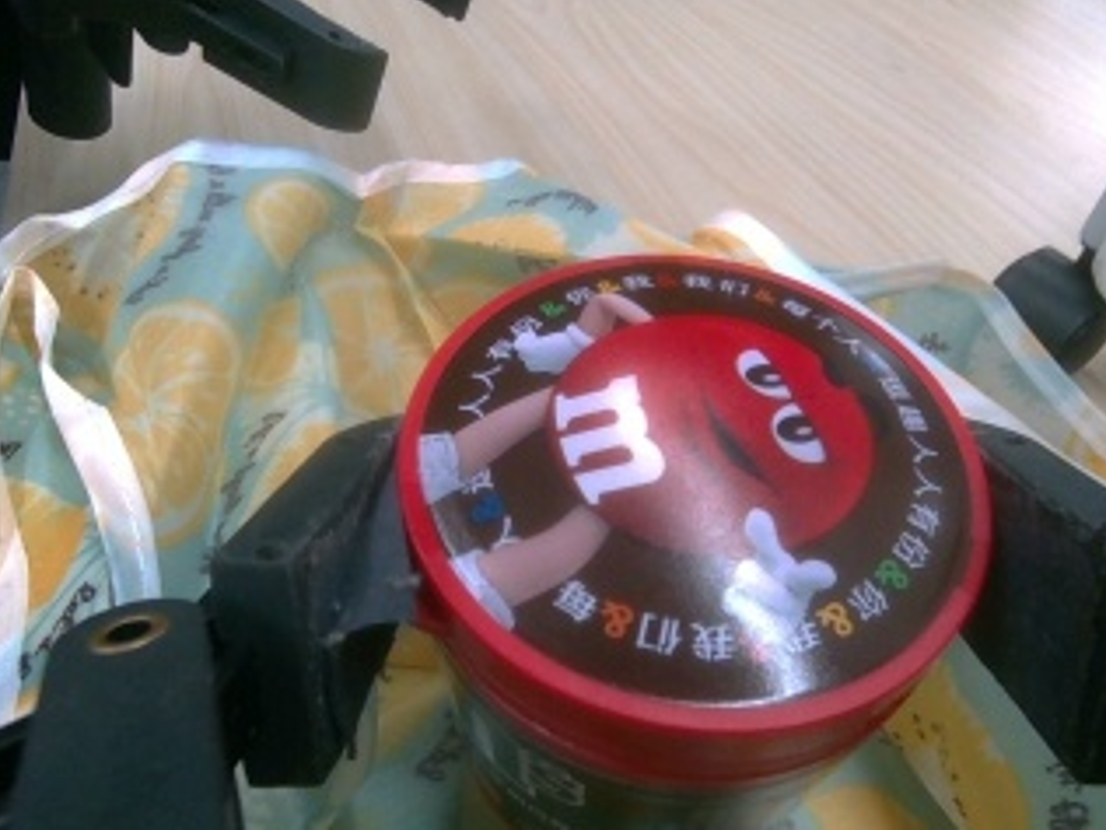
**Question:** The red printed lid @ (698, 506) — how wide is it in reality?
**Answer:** Side to side, the width of the red printed lid @ (698, 506) is about 58 mm.

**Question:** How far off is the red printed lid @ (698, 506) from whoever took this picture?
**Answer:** The camera sees the red printed lid @ (698, 506) at a depth of 75 mm.

